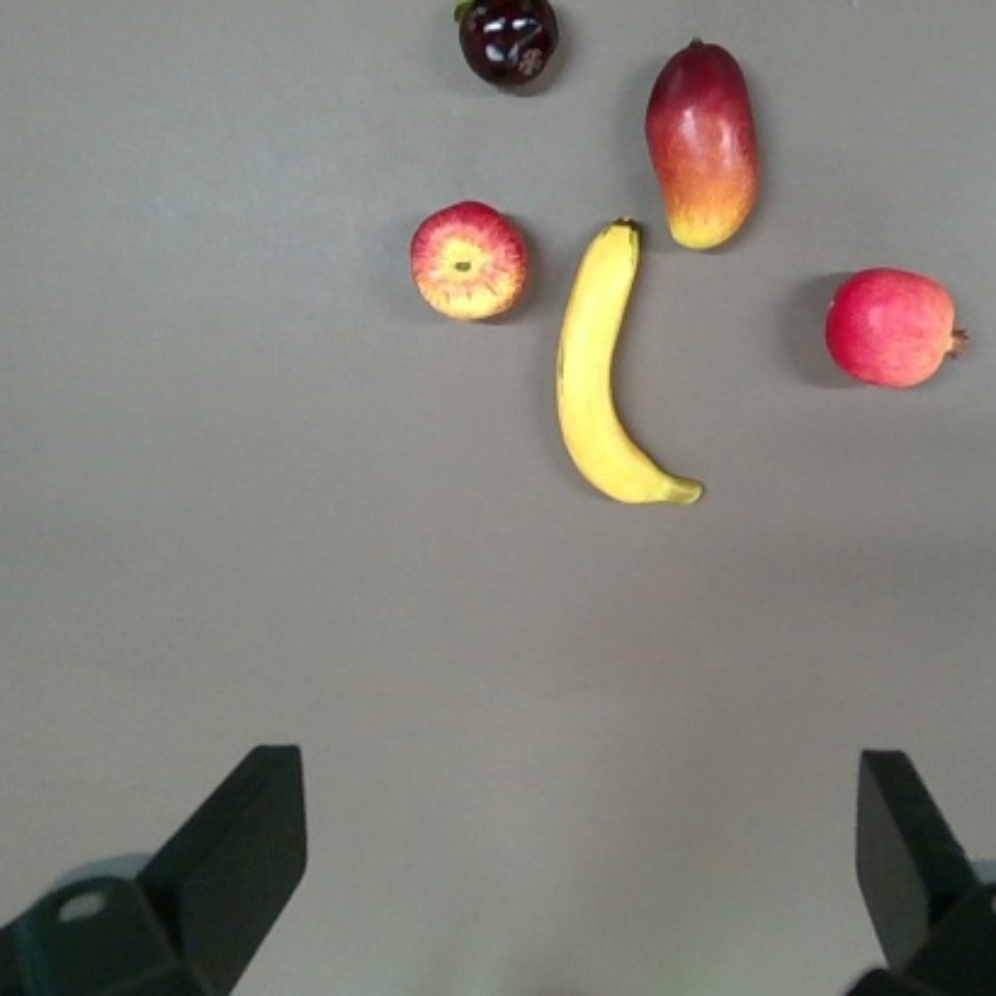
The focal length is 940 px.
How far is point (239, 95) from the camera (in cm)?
61.6
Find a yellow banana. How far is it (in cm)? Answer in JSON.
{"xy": [601, 450], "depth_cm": 61.4}
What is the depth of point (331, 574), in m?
0.67
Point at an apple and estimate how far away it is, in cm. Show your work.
Pixel: (467, 249)
Endpoints: (411, 261), (528, 261)
Span in pixels = 528 - 411 = 117 px
Physical span ≈ 7.1 cm
Distance = focal length * physical span / span in pixels = 940 * 7.1 / 117 = 57.0 cm
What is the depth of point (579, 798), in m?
0.69
